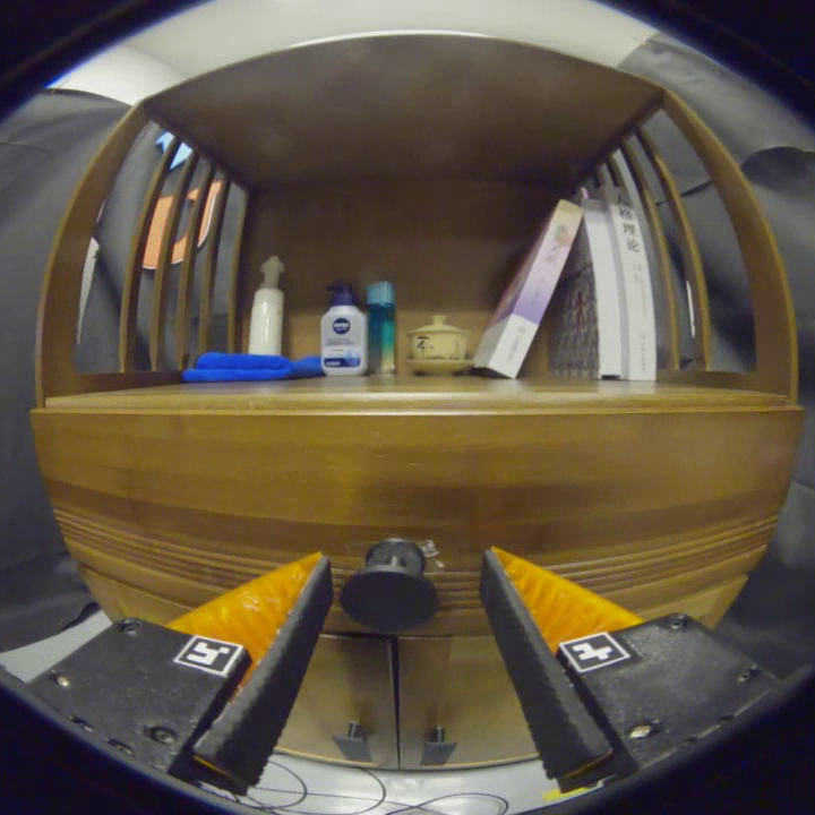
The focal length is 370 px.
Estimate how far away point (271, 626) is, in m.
0.09
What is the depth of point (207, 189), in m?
0.33
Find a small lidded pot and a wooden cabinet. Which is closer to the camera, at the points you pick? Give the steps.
Small lidded pot: pixel (439, 343), depth ≈ 42.7 cm
Wooden cabinet: pixel (414, 488), depth ≈ 15.5 cm
Depths: 15.5 < 42.7
Closer: wooden cabinet
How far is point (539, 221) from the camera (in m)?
0.46
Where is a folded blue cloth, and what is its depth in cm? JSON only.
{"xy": [239, 368], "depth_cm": 37.1}
